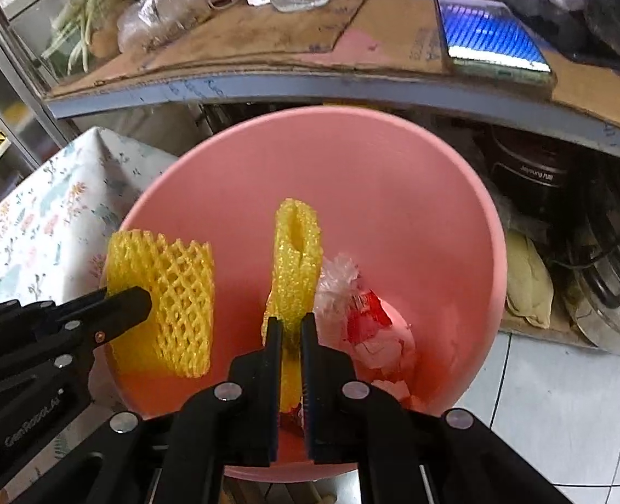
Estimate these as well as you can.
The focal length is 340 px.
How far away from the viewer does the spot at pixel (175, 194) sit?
224 mm
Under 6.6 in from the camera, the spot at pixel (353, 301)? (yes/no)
no
